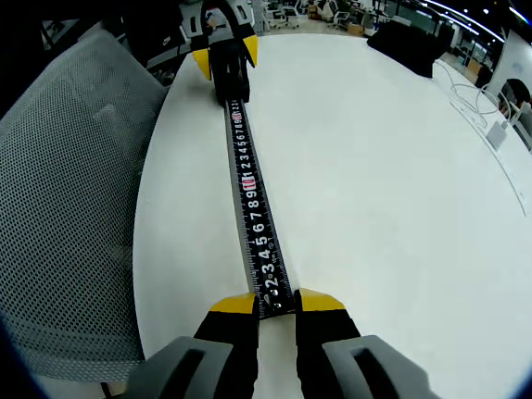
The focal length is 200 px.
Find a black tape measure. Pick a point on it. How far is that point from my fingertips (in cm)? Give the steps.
Where the fingertips would meet: at (277, 291), depth ~ 12.5 cm
Black tape measure: at (262, 255), depth ~ 13.1 cm
Forward = object depth - fingertip depth = 13.1 - 12.5 = 0.6 cm
Right of the fingertips ~ -1.0 cm
Down from the fingertips ~ -2.4 cm
Straight-line distance = sqrt(forward**2 + right**2 + down**2) = sqrt(0.6**2 + (-1.0)**2 + (-2.4)**2) = 2.7 cm
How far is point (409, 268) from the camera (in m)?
0.13
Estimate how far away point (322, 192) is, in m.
0.17
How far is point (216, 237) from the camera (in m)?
0.15
